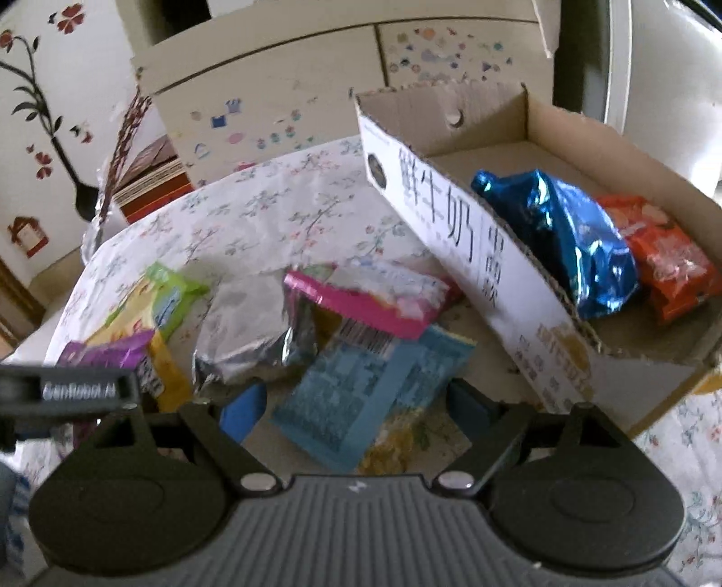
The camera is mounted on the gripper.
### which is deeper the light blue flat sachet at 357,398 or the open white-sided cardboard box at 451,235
The open white-sided cardboard box is farther.

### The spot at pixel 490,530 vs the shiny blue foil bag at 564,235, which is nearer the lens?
Going with the spot at pixel 490,530.

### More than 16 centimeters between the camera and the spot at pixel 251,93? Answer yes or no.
yes

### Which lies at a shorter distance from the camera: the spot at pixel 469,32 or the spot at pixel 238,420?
The spot at pixel 238,420, by the look of it.

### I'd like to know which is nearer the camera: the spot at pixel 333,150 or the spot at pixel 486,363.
Closer: the spot at pixel 486,363

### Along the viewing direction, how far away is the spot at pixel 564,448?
Around 6 centimeters.

